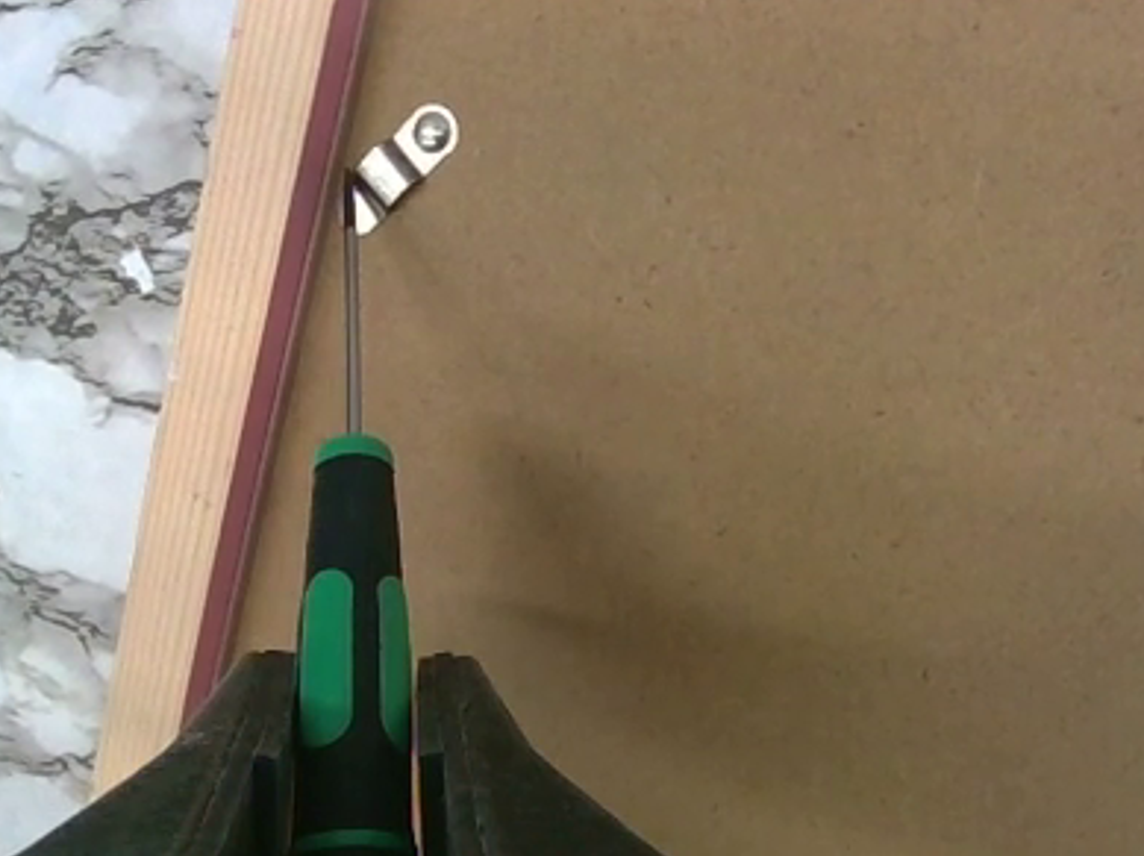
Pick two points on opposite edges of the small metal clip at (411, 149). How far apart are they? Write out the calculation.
Real size ≈ 1.9 cm
Opposite edges: (356, 205), (448, 113)
Size in the image = √((448 − 356)² + (205 − 113)²) = 130 px
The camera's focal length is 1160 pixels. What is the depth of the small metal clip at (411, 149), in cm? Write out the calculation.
Depth = focal length × real size ÷ size in the image = 1160 × 1.9 ÷ 130 = 17.0 cm
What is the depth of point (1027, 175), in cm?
13.7
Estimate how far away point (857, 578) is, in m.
0.15
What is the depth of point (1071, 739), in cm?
15.0
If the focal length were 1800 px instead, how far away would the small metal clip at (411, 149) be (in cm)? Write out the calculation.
Depth = focal length × real size ÷ size in the image = 1800 × 1.9 ÷ 130 = 26.3 cm
